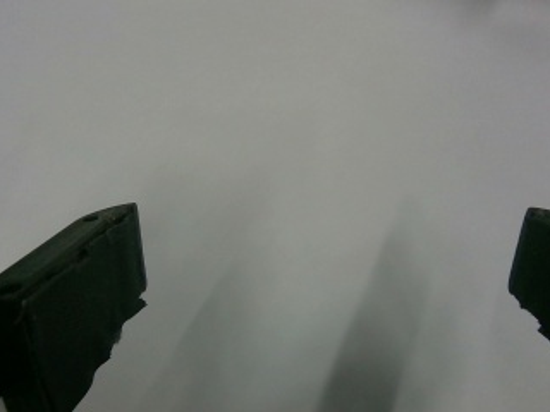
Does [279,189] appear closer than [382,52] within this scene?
Yes

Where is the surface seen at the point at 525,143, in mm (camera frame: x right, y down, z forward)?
(127, -32, 183)

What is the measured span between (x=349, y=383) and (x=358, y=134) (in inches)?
4.20

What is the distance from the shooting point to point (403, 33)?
0.219 meters

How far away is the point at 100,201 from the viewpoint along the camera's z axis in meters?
0.140

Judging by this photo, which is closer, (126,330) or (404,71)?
(126,330)

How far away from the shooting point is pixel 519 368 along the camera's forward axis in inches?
4.93

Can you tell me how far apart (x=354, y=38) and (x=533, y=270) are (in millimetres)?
171

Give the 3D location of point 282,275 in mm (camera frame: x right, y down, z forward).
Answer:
(3, 25, 134)

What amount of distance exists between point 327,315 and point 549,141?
15.4 cm

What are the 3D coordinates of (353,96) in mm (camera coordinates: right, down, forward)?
(39, -55, 185)

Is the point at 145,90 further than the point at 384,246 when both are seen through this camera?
Yes

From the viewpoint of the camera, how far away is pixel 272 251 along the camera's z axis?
13.8cm

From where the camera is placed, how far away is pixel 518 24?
0.240 metres

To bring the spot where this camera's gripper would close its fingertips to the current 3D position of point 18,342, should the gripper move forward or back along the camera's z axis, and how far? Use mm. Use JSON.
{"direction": "back", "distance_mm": 56}

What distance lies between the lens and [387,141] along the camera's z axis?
6.80 inches

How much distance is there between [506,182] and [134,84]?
0.177 metres

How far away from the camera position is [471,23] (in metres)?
0.234

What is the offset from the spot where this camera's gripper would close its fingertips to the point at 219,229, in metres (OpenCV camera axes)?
(-0.036, 0.001, 0.027)

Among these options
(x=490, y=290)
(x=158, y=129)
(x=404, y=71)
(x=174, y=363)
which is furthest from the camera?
(x=404, y=71)

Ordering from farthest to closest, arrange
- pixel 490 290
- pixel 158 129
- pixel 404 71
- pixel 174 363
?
1. pixel 404 71
2. pixel 158 129
3. pixel 490 290
4. pixel 174 363

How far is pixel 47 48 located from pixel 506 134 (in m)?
0.226

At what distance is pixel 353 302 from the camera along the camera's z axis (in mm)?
131

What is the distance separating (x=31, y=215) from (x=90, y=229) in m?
0.078

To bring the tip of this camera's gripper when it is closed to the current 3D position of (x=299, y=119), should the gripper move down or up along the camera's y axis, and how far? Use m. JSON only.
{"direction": "up", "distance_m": 0.048}

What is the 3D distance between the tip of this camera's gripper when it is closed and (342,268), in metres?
0.031

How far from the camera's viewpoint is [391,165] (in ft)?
0.544
